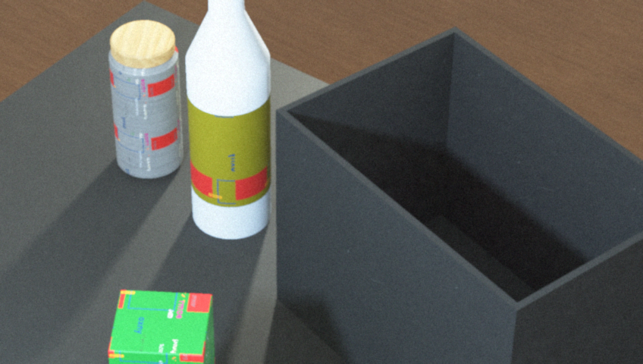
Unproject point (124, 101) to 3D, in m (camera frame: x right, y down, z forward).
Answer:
(-0.187, -0.077, 1.733)

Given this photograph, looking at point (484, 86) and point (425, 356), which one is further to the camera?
point (484, 86)

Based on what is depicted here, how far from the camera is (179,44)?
196.8cm

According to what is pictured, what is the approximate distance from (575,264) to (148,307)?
437 millimetres

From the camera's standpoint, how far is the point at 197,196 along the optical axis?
171.9cm

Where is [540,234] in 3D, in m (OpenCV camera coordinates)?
(0.197, 0.047, 1.635)

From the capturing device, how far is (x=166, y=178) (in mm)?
1798

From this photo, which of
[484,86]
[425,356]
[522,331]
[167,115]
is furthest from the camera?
[167,115]

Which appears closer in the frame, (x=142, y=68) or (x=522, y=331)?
(x=522, y=331)

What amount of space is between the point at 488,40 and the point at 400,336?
1820 millimetres

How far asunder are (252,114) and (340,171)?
187mm

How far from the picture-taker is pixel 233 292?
167.7cm

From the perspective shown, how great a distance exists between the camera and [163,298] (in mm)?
1360

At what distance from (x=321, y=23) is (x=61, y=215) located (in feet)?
5.265

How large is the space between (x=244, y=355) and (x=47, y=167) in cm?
32.7

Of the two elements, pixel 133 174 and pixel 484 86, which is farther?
pixel 133 174

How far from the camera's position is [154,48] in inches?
67.17

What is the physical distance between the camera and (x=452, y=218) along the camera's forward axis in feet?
5.723

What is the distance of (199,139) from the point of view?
5.468ft

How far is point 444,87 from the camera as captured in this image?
1.651 metres

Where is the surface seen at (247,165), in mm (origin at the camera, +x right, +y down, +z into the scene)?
(-68, -15, 1678)

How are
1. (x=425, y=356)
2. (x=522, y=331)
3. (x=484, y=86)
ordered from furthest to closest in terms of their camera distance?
(x=484, y=86) > (x=425, y=356) > (x=522, y=331)

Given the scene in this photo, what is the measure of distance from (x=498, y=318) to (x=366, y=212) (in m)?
0.159
